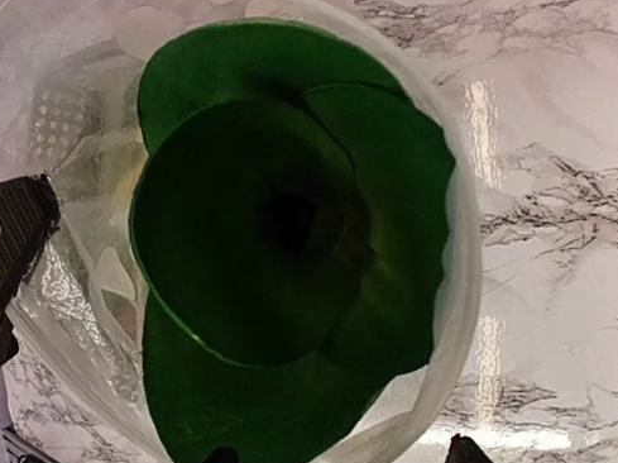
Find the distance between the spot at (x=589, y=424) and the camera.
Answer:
Roughly 23 cm from the viewpoint.
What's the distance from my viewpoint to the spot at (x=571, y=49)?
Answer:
23 cm.
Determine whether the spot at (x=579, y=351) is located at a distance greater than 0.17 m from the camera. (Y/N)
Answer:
Y.
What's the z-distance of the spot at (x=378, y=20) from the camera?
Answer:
Approximately 30 cm.
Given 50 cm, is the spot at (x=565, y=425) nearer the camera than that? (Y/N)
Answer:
Y.
